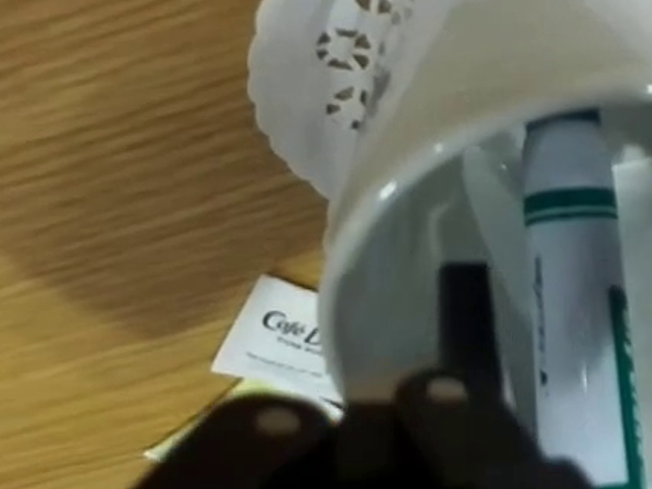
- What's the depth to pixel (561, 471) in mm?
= 102
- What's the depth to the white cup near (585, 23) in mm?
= 162
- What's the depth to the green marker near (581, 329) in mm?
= 192
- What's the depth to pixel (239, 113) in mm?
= 260
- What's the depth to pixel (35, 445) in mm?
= 344
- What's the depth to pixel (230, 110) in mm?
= 260
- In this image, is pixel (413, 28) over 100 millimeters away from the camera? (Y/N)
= Y.
